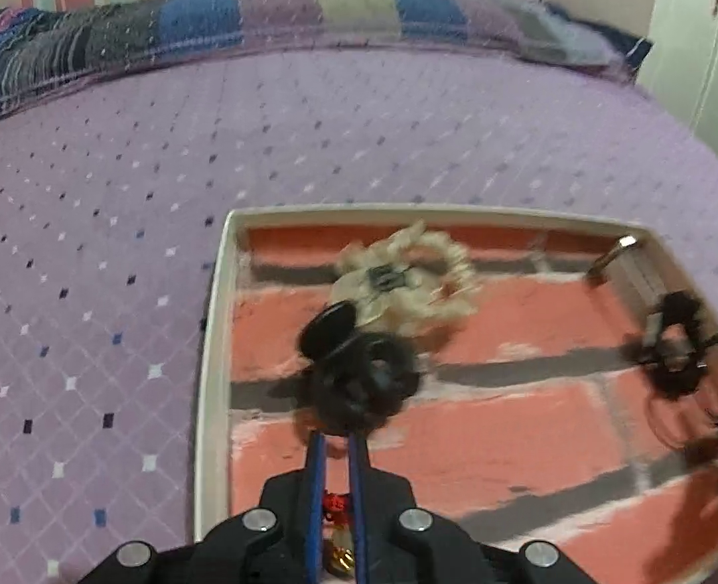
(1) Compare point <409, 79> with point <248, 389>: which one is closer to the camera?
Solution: point <248, 389>
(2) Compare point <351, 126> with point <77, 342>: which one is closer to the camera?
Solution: point <77, 342>
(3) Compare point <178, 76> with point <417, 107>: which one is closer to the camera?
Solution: point <417, 107>
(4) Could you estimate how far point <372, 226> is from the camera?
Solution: 246 mm
